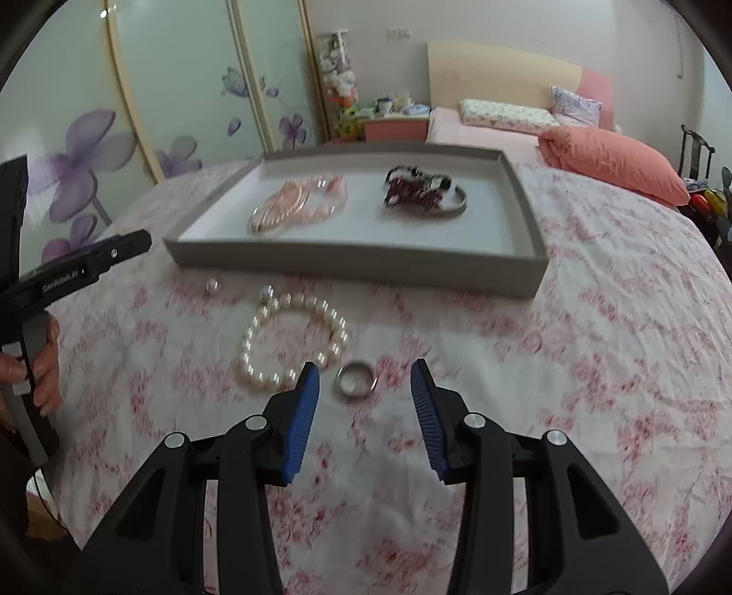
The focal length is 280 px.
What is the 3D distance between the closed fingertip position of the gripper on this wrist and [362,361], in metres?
0.025

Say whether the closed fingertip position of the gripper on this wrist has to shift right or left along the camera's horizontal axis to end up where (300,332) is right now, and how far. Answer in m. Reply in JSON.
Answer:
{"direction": "left", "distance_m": 0.042}

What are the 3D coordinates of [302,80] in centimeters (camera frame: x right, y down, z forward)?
(-46.4, -158.0, 157.9)

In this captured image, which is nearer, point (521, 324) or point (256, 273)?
point (521, 324)

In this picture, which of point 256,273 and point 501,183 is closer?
point 256,273

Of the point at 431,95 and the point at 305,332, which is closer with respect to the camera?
the point at 305,332

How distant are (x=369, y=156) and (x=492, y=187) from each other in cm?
15.4

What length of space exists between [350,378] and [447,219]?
16.3cm

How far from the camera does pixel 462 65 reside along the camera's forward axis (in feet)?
4.589

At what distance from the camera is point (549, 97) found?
1.319 meters

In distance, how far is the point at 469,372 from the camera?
141 millimetres

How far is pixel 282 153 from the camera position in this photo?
0.346m

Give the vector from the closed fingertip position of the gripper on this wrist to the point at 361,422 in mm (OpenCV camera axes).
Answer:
(-3, 26, 2)

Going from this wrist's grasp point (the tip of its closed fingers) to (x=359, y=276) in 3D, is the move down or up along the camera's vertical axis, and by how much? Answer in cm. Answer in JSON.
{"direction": "up", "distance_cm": 5.1}

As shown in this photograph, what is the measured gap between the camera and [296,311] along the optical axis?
0.186 meters

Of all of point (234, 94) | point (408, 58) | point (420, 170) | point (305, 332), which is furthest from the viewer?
point (408, 58)

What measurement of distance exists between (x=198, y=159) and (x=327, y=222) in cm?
118.7

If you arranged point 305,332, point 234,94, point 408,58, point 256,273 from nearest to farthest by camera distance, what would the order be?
point 305,332, point 256,273, point 234,94, point 408,58

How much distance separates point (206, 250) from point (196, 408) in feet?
0.436

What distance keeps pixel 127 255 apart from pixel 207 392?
115 mm

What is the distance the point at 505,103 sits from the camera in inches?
58.87

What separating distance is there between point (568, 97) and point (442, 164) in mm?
2019

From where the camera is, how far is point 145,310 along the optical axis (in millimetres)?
211

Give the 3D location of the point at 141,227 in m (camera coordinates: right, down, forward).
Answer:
(-0.382, -0.119, 0.358)

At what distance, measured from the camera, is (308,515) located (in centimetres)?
10.0

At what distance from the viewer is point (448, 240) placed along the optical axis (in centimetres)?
21.6

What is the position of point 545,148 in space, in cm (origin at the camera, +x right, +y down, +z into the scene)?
(90.6, -75.2, 106.4)
